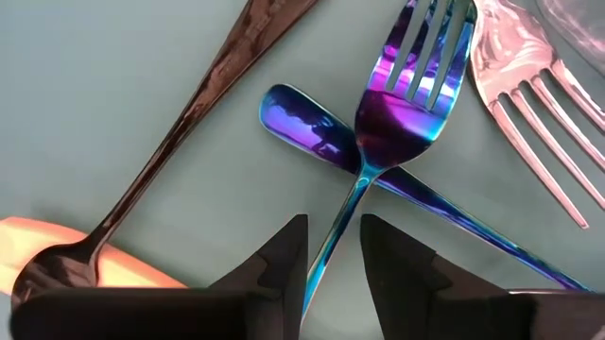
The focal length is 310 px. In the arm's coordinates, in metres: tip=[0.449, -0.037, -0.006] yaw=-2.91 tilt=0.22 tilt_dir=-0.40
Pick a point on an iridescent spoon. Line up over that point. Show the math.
Iridescent spoon: at (312, 127)
Where the gripper would land: (333, 226)
Error right in the image: about -0.007 m
Error up in the image: about 0.036 m
Image right, in the arm's axes = (cos(yaw), sin(yaw)) = (cos(-2.91), sin(-2.91)) = (-0.973, -0.230)
Image up, in the arm's axes = (-sin(yaw), cos(yaw)) = (0.230, -0.973)
Move = error right * image right + error up * image up = -0.007 * (-0.973, -0.230) + 0.036 * (0.230, -0.973) = (0.015, -0.033) m
Goal = tip + move = (0.449, -0.037) + (0.015, -0.033) = (0.464, -0.070) m
Distance to move = sqrt(0.015^2 + (-0.033)^2) = 0.036 m
Lined up before moving (within 0.02 m)? 0.036 >= 0.02, so no
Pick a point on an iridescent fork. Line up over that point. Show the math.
Iridescent fork: at (392, 128)
Where the gripper would land: (333, 226)
Error right in the image: about 0.017 m
Error up in the image: about 0.036 m
Image right, in the arm's axes = (cos(yaw), sin(yaw)) = (cos(-2.91), sin(-2.91)) = (-0.973, -0.230)
Image up, in the arm's axes = (-sin(yaw), cos(yaw)) = (0.230, -0.973)
Move = error right * image right + error up * image up = 0.017 * (-0.973, -0.230) + 0.036 * (0.230, -0.973) = (-0.008, -0.039) m
Goal = tip + move = (0.449, -0.037) + (-0.008, -0.039) = (0.441, -0.076) m
Distance to move = sqrt((-0.008)^2 + (-0.039)^2) = 0.040 m
Lined up before moving (within 0.02 m)? 0.040 >= 0.02, so no
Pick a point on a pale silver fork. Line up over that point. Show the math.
Pale silver fork: at (514, 59)
Where the gripper would land: (333, 226)
Error right in the image: about 0.051 m
Error up in the image: about 0.056 m
Image right, in the arm's axes = (cos(yaw), sin(yaw)) = (cos(-2.91), sin(-2.91)) = (-0.973, -0.230)
Image up, in the arm's axes = (-sin(yaw), cos(yaw)) = (0.230, -0.973)
Move = error right * image right + error up * image up = 0.051 * (-0.973, -0.230) + 0.056 * (0.230, -0.973) = (-0.037, -0.066) m
Goal = tip + move = (0.449, -0.037) + (-0.037, -0.066) = (0.412, -0.103) m
Distance to move = sqrt((-0.037)^2 + (-0.066)^2) = 0.076 m
Lined up before moving (within 0.02 m)? 0.076 >= 0.02, so no
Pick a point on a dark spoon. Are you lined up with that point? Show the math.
Dark spoon: at (180, 132)
Where the gripper would land: (333, 226)
Error right in the image: about -0.054 m
Error up in the image: about 0.034 m
Image right, in the arm's axes = (cos(yaw), sin(yaw)) = (cos(-2.91), sin(-2.91)) = (-0.973, -0.230)
Image up, in the arm's axes = (-sin(yaw), cos(yaw)) = (0.230, -0.973)
Move = error right * image right + error up * image up = -0.054 * (-0.973, -0.230) + 0.034 * (0.230, -0.973) = (0.060, -0.021) m
Goal = tip + move = (0.449, -0.037) + (0.060, -0.021) = (0.509, -0.058) m
Distance to move = sqrt(0.060^2 + (-0.021)^2) = 0.064 m
Lined up (within 0.02 m)? 0.064 >= 0.02, so no
